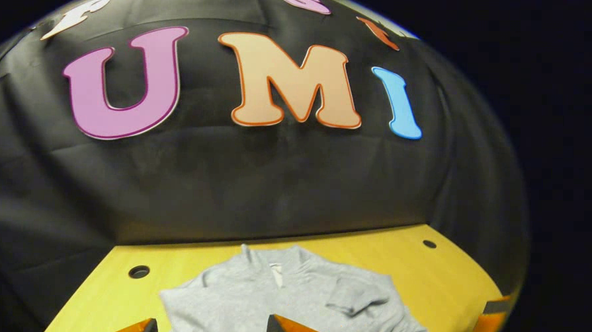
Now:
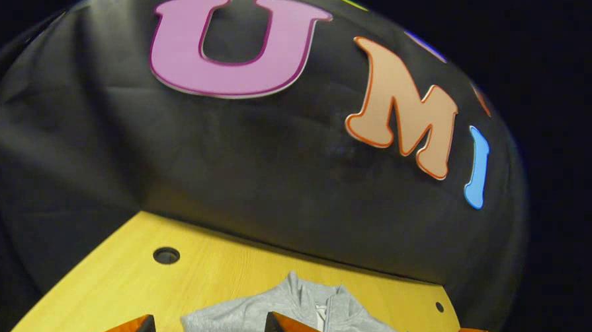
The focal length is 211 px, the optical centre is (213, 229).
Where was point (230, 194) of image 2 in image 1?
[171, 202]
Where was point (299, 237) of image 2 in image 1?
[237, 217]
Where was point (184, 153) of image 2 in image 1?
[130, 183]
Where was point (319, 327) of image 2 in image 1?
[273, 276]
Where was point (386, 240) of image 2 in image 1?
[314, 195]
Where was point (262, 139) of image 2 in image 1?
[175, 157]
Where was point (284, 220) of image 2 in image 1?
[218, 208]
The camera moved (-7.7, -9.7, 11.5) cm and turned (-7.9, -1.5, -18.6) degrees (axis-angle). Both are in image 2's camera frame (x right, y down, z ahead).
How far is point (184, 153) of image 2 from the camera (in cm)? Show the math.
In image 1: (130, 183)
Lens distortion: too large to triangulate
Depth by eye ≈ 32.6 cm
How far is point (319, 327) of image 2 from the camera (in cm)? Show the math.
In image 1: (273, 276)
Lens distortion: too large to triangulate
Depth by eye ≈ 27.6 cm
